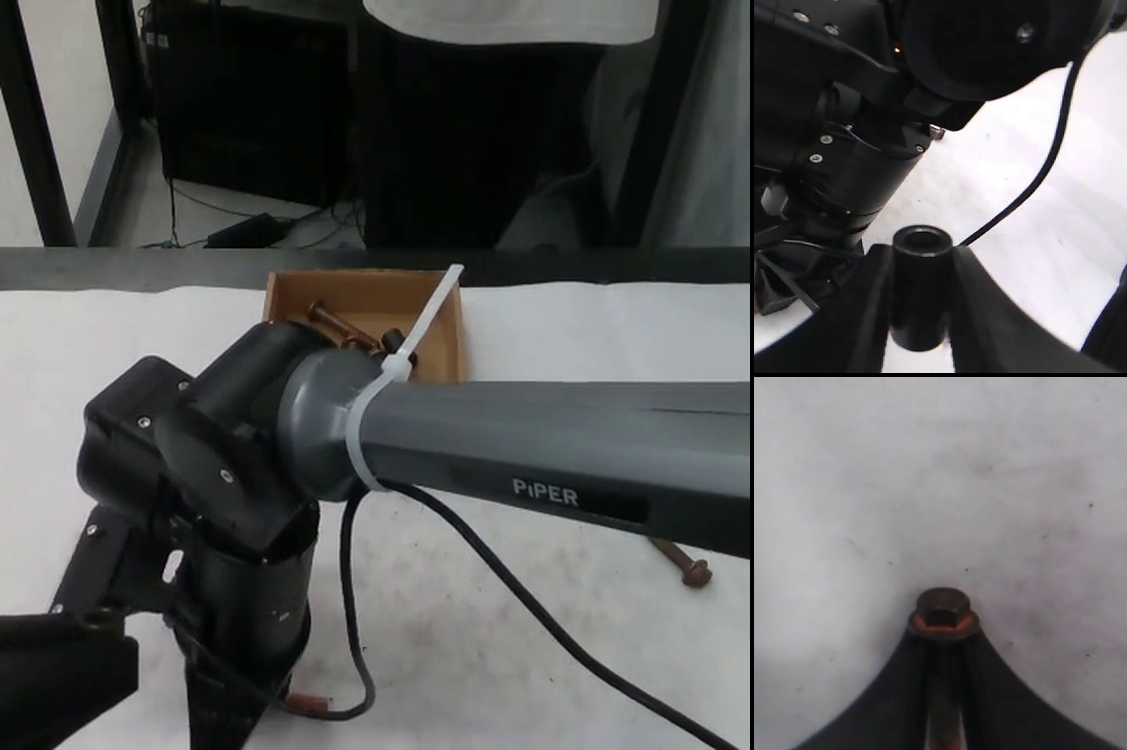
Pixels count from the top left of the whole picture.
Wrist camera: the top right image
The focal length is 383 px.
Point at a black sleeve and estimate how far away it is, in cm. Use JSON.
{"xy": [922, 298], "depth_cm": 10.7}
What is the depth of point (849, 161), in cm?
16.4
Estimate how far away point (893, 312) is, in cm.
11.2
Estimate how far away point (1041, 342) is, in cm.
6.8
